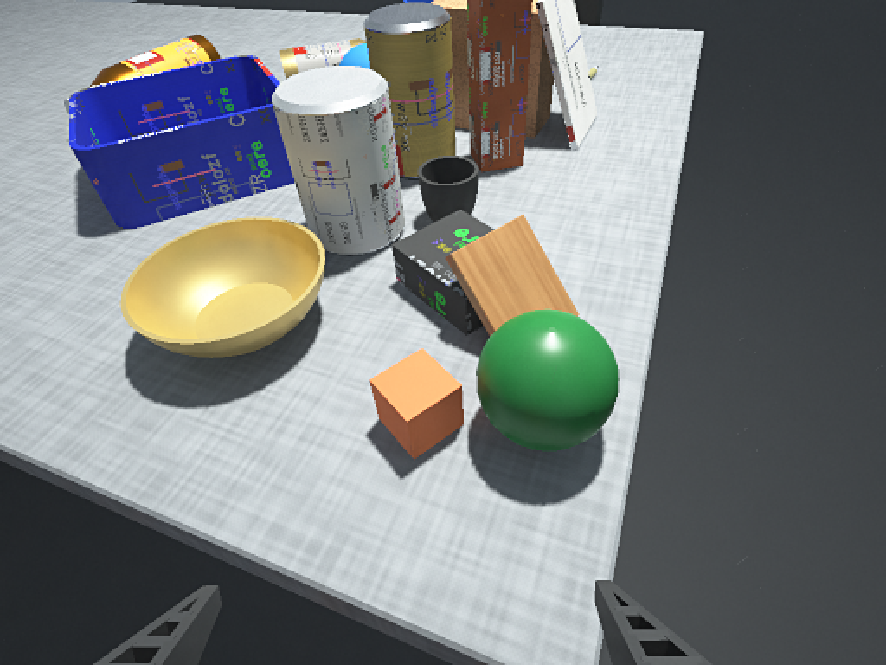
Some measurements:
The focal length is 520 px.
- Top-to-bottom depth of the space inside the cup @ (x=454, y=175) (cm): 4
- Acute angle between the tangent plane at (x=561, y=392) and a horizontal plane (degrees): 49
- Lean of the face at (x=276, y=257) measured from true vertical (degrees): 40
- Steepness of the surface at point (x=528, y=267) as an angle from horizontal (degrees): 44
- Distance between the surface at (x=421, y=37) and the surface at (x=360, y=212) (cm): 14
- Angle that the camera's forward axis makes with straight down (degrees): 45
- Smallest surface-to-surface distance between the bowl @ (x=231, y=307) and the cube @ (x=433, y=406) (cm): 7
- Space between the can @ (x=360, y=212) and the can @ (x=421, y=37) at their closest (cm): 4
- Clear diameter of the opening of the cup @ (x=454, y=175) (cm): 4
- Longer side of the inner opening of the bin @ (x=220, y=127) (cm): 16
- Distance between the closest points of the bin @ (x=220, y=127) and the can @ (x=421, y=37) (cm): 7
